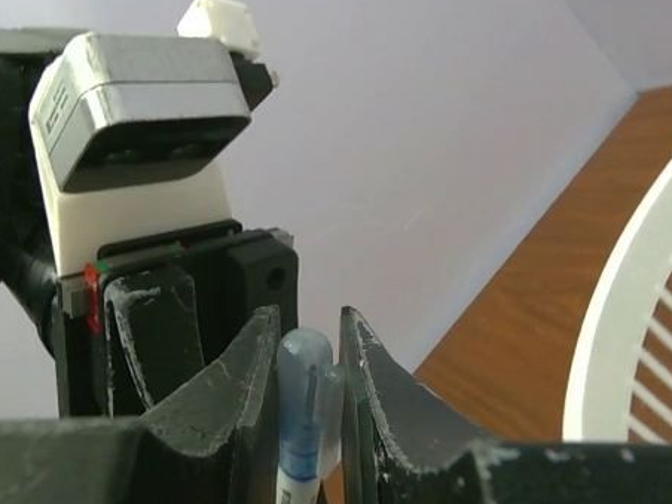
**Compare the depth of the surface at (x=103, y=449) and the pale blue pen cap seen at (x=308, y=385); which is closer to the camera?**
The surface at (x=103, y=449)

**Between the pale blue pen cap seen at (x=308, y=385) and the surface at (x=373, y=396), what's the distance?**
2.8 centimetres

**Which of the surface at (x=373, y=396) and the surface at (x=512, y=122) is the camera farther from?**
The surface at (x=512, y=122)

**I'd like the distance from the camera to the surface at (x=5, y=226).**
20.6 centimetres

